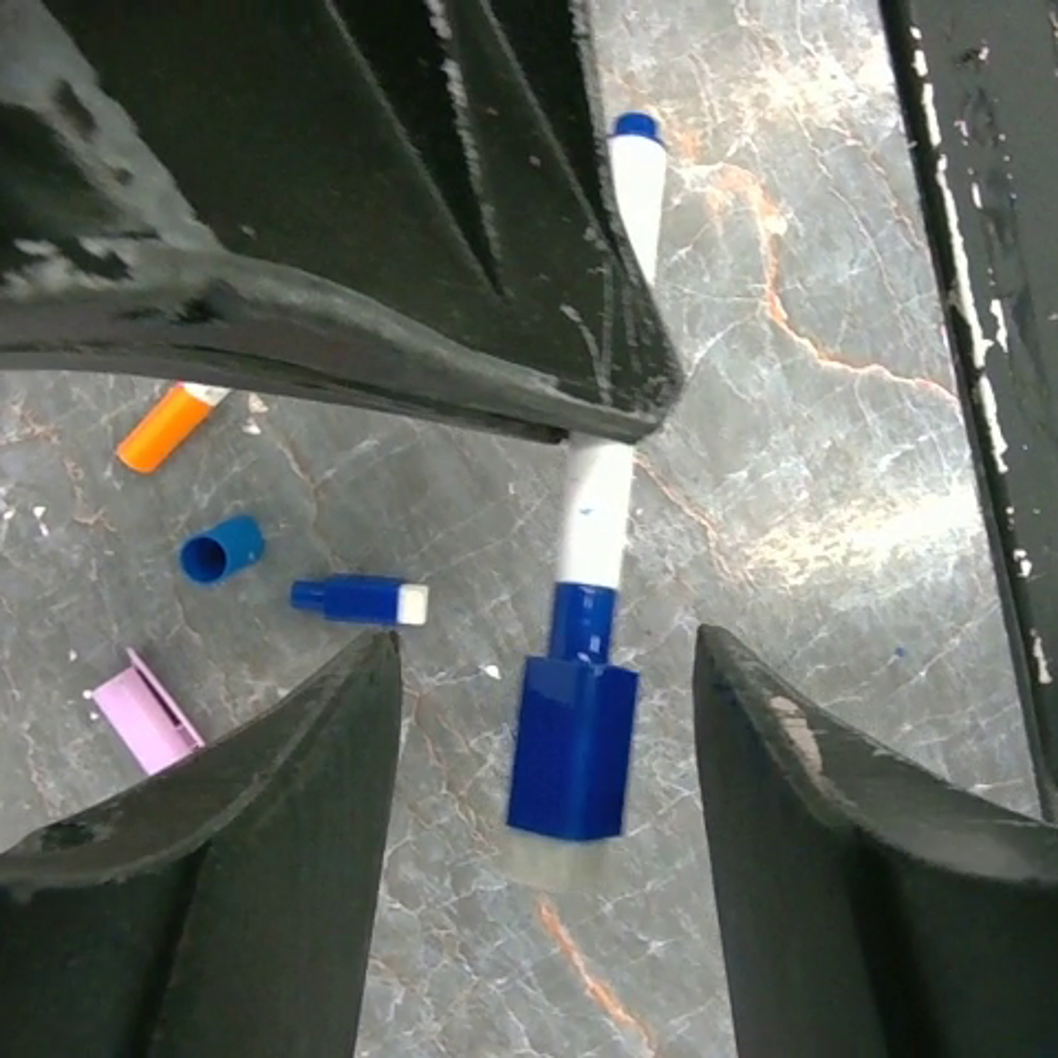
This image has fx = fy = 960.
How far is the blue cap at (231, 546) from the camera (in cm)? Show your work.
Physical size ≈ 2.6 cm
Edge pixels: (184, 570), (261, 532)
Apparent size = √((261 - 184)² + (570 - 532)²) = 86 px
Distance from the camera = focal length × physical size / apparent size = 960 × 2.6 / 86 = 29.0 cm
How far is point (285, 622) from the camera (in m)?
0.303
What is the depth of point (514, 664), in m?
0.303
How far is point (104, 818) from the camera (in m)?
0.080
